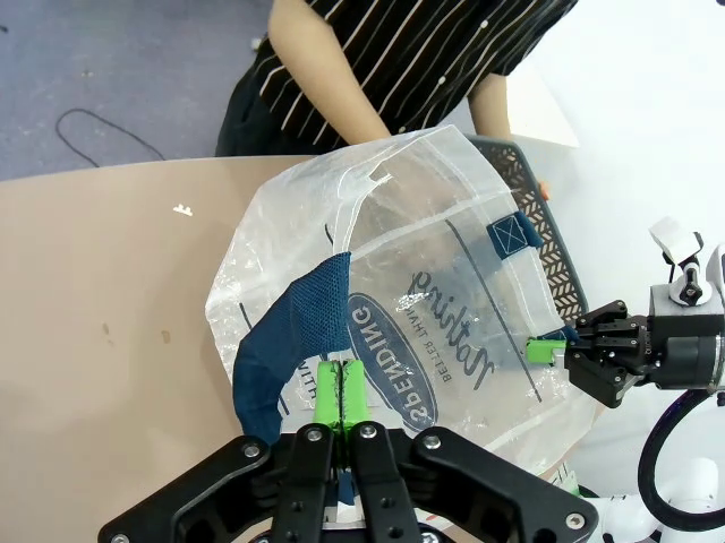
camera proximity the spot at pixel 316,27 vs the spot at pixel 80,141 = the spot at pixel 316,27
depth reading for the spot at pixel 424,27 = 0.461 meters
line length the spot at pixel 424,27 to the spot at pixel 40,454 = 0.640 meters
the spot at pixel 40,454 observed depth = 0.250 meters
